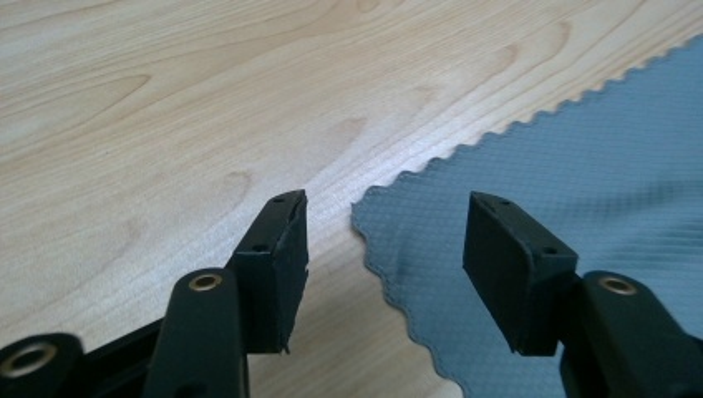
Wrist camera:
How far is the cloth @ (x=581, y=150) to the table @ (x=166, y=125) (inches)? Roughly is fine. 7
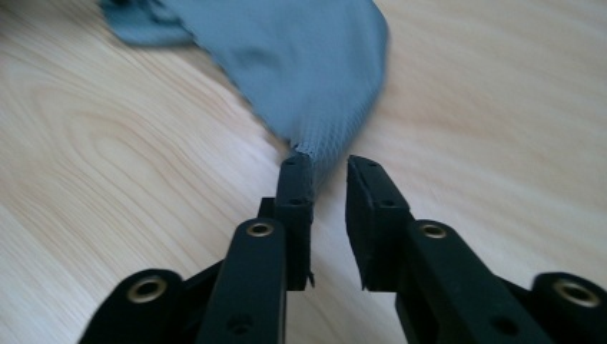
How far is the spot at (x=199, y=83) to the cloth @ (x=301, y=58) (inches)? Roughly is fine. 2
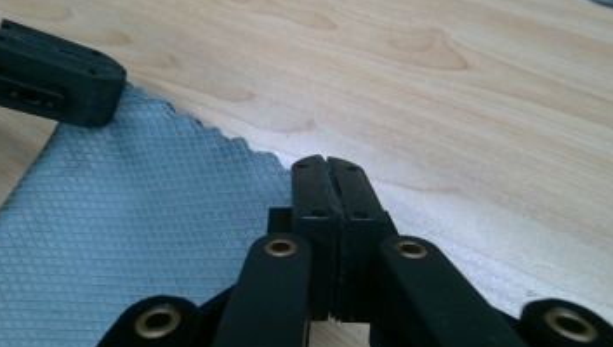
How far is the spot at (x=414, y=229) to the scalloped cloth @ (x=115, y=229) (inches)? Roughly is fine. 4
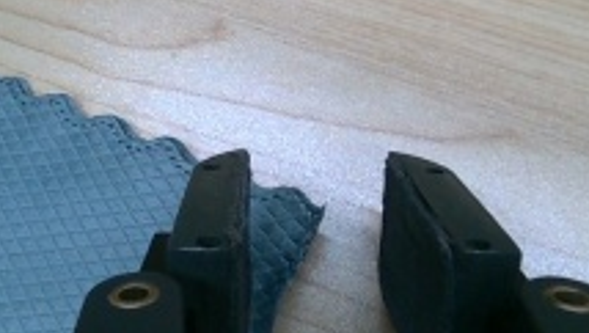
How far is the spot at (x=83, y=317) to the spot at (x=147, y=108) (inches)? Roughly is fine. 3
